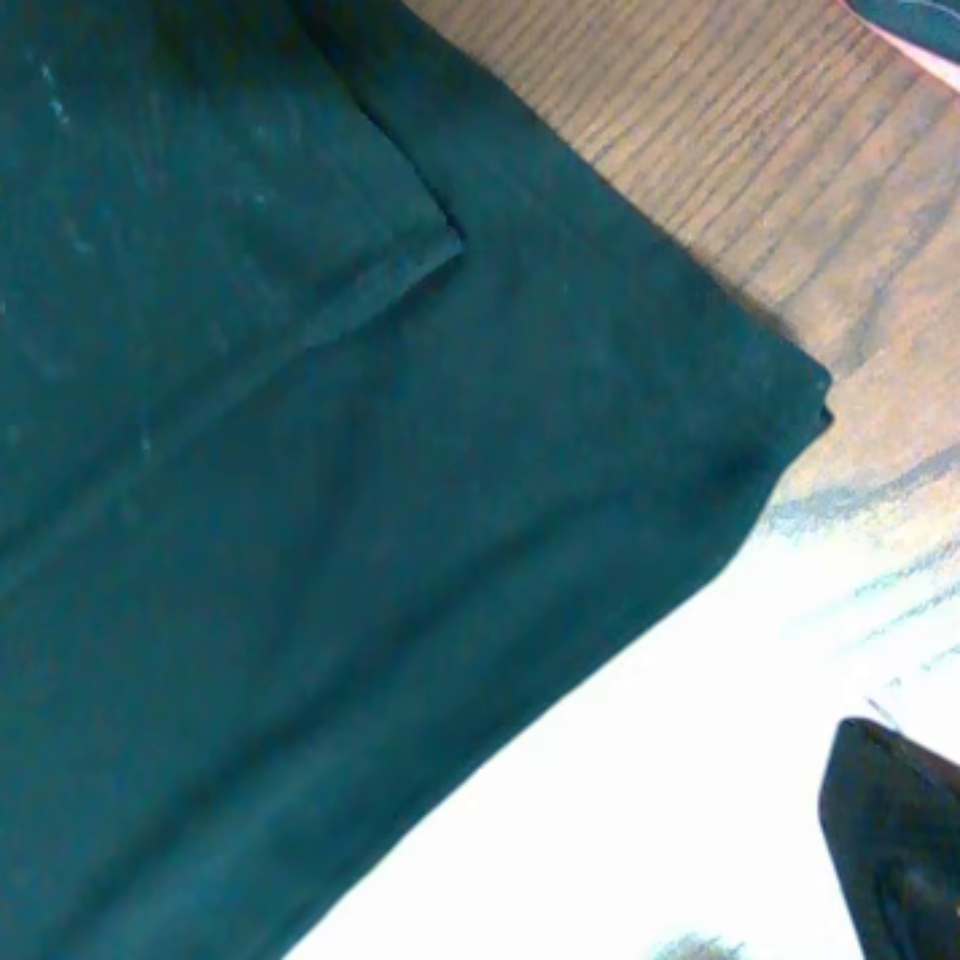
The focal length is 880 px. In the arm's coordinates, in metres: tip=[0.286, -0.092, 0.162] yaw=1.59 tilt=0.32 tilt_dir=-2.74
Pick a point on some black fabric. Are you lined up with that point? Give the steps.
Black fabric: at (192, 423)
Where the gripper would land: (458, 517)
Gap right in the picture: about -0.083 m
Gap up in the picture: about 0.027 m
Picture right, in the arm's axes = (cos(yaw), sin(yaw)) = (cos(1.59), sin(1.59)) = (-0.019, 1.000)
Picture up, in the arm's axes = (-sin(yaw), cos(yaw)) = (-1.000, -0.019)
Move = gap right * picture right + gap up * picture up = -0.083 * (-0.019, 1.000) + 0.027 * (-1.000, -0.019) = (-0.025, -0.084) m
Goal = tip + move = (0.286, -0.092) + (-0.025, -0.084) = (0.261, -0.176) m
Length of the move = sqrt((-0.025)^2 + (-0.084)^2) = 0.088 m
Lined up (within 0.02 m)? 0.088 >= 0.02, so no
